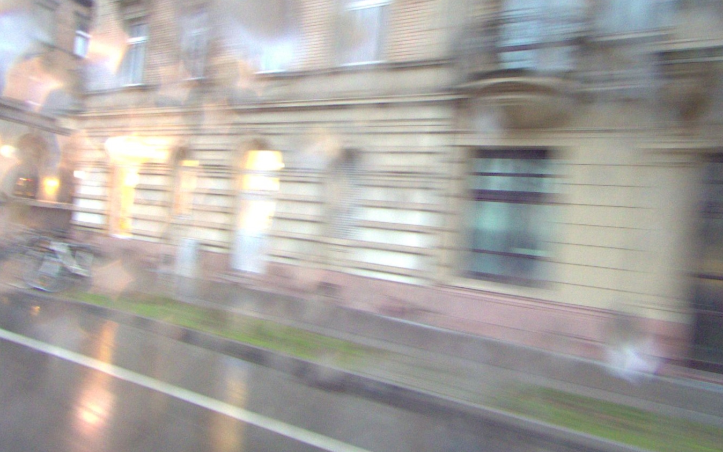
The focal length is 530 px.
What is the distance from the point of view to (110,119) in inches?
698

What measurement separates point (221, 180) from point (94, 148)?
631 cm

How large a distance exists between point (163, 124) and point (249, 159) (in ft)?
11.1

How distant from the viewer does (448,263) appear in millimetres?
10479

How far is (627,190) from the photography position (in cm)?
866

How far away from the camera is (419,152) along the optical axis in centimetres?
1115

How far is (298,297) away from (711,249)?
8402 millimetres

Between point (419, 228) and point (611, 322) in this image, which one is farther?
point (419, 228)

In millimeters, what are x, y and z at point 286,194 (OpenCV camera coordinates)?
(-1825, -724, 13185)

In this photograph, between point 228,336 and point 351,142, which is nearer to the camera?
point 228,336

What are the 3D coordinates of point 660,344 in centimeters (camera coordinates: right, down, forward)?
(462, 176, 788)

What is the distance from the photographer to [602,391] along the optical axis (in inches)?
330

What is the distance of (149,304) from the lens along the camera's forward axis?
9987 millimetres

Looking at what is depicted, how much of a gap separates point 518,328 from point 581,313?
1169 mm

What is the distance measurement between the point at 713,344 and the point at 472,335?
3906 mm

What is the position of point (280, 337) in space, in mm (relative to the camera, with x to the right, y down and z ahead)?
(-1241, 1649, 8102)

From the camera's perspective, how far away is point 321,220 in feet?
41.1

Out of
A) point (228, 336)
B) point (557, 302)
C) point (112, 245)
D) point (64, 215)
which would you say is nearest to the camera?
point (228, 336)

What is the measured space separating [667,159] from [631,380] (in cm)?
337

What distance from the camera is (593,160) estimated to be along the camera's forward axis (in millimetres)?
9010

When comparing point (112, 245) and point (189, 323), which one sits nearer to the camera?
point (189, 323)

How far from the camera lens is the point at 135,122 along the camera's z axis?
16958 mm

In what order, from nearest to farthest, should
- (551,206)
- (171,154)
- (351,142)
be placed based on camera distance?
(551,206)
(351,142)
(171,154)
